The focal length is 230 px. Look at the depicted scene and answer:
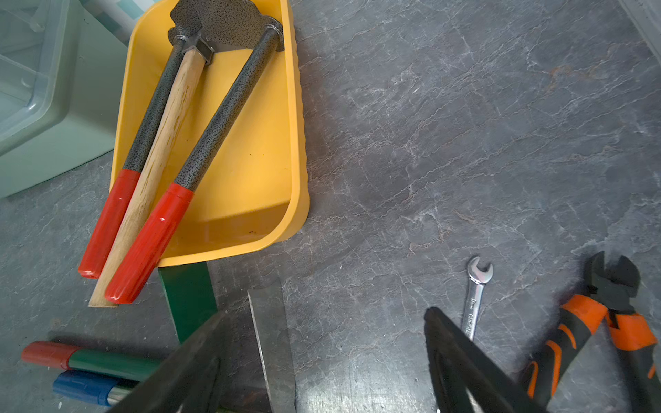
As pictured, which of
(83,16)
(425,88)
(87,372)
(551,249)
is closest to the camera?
(551,249)

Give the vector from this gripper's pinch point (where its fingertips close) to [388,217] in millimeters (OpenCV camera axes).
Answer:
(68, -33, 154)

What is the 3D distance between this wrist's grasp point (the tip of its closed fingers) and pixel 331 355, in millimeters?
172

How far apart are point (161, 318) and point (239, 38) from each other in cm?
38.6

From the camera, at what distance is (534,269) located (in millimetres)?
203

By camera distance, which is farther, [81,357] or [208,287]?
[81,357]

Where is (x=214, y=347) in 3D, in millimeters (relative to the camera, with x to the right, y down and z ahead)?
(-40, 51, 85)

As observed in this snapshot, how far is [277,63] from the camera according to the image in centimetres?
33.5

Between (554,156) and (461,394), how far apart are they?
24.0cm

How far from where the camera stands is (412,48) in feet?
0.927

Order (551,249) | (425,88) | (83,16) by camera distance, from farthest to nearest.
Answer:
1. (83,16)
2. (425,88)
3. (551,249)

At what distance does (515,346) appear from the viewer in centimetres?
19.6

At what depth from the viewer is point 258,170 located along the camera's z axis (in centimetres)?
30.8

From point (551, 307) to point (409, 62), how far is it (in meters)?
0.269

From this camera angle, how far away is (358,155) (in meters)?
0.274

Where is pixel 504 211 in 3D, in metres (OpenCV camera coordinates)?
(0.170, 0.011, 0.219)

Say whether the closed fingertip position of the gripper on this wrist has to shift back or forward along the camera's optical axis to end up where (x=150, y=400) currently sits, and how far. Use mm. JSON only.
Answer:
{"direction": "back", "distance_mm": 38}

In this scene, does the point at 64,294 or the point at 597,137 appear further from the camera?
the point at 64,294

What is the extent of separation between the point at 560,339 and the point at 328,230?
0.209 m

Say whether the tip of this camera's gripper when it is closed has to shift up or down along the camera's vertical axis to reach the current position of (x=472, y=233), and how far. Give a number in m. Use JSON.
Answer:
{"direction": "up", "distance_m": 0.021}

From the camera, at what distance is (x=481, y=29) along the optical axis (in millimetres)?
262

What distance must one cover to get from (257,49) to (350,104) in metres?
0.138

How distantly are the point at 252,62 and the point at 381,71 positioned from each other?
0.531ft

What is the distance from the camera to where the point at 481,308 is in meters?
0.208

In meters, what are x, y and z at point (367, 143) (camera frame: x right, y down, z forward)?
(0.050, -0.063, 0.274)

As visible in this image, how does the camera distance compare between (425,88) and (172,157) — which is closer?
(425,88)

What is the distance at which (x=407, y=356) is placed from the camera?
21.8 centimetres
